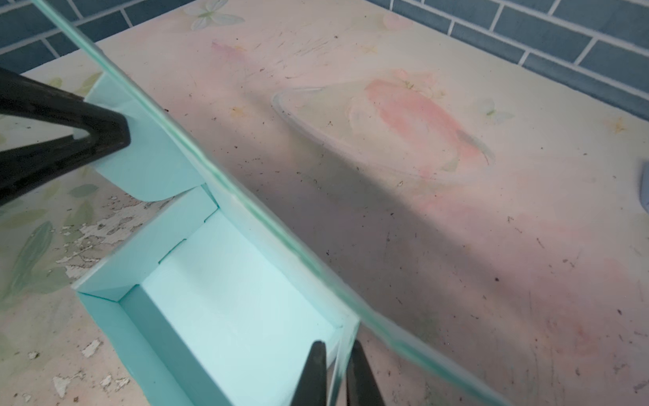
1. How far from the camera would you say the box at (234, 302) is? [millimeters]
215
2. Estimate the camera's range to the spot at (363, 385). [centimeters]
7.2
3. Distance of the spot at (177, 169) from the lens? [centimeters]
17.4
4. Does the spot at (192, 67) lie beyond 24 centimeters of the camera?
yes
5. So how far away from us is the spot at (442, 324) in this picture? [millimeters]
210
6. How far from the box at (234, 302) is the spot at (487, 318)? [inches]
8.0
